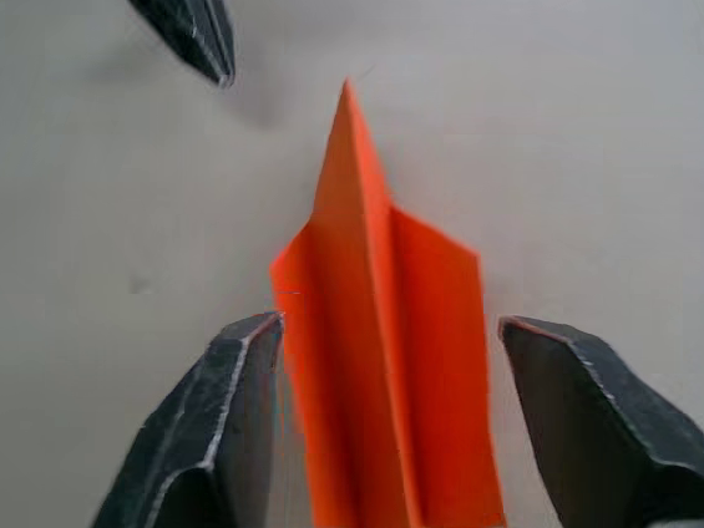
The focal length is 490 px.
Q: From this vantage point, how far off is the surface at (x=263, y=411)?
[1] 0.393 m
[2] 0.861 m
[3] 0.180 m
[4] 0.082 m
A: [4]
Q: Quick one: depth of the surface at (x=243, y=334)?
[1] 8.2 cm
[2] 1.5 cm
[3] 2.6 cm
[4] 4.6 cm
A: [1]
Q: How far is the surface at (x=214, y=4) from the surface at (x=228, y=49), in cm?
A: 1.7 cm.
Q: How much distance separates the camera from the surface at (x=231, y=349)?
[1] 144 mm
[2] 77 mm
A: [2]
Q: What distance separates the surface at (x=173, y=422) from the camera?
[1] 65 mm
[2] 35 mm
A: [1]
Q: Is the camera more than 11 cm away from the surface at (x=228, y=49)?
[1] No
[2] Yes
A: [2]
